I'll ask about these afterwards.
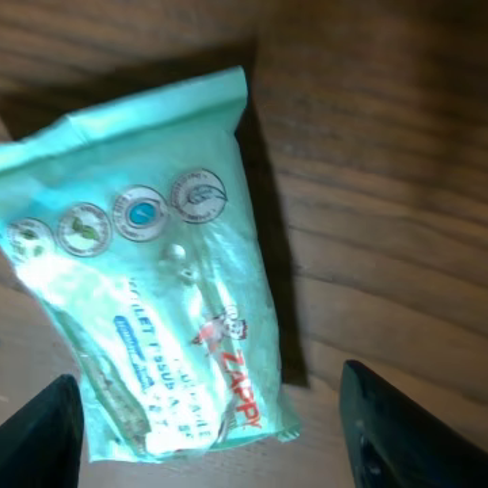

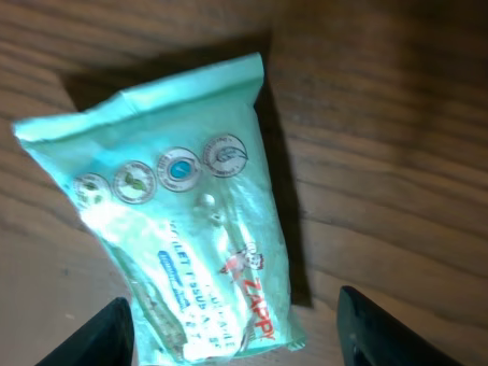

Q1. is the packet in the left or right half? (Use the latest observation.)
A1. left

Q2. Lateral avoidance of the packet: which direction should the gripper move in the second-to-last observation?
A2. right

